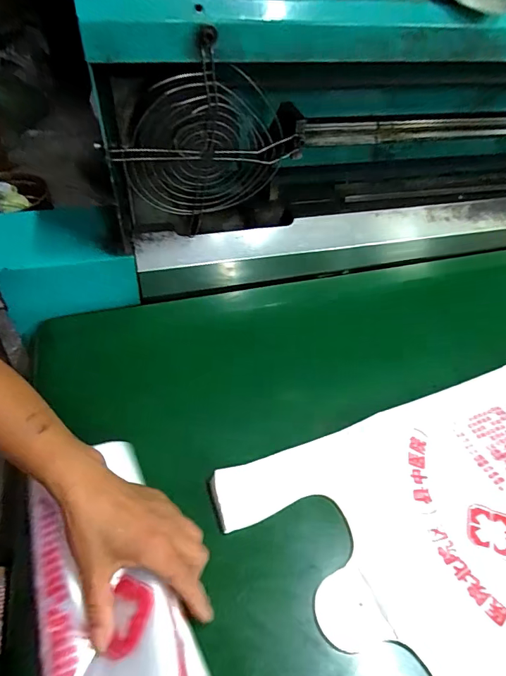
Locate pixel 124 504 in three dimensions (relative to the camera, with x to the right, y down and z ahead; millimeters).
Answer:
(-100, 129, 316)

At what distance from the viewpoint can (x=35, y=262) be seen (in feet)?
1.623

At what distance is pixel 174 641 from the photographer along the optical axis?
0.964 ft

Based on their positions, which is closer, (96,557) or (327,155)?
(96,557)

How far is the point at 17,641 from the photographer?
360mm

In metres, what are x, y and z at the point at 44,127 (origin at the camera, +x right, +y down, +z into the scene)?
(-1.140, -1.148, 2.228)

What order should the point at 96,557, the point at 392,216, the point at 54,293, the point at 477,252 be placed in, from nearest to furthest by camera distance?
the point at 96,557 < the point at 54,293 < the point at 392,216 < the point at 477,252

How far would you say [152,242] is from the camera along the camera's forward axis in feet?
1.775

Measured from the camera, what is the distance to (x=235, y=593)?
350 mm

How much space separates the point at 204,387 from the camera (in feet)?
2.329

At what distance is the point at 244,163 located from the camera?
47.4 cm

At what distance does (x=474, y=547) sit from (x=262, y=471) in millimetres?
207

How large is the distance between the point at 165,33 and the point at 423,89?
320 millimetres

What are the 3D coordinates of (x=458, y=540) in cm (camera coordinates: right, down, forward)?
(19.2, 18.9, 38.2)

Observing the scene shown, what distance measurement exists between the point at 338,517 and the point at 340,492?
2.4 centimetres

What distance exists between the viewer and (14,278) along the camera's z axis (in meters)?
0.498

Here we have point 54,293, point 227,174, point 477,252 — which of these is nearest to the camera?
point 227,174

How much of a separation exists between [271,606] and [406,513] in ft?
0.505

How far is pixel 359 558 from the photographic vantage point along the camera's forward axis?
371 mm

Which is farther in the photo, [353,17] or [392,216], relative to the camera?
[392,216]

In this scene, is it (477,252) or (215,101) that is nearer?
(215,101)

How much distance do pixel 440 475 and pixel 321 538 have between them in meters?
0.142

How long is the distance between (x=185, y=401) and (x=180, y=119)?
0.454 meters
